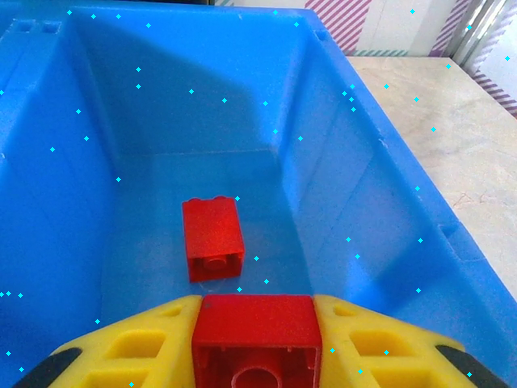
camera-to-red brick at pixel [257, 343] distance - 7 centimetres.
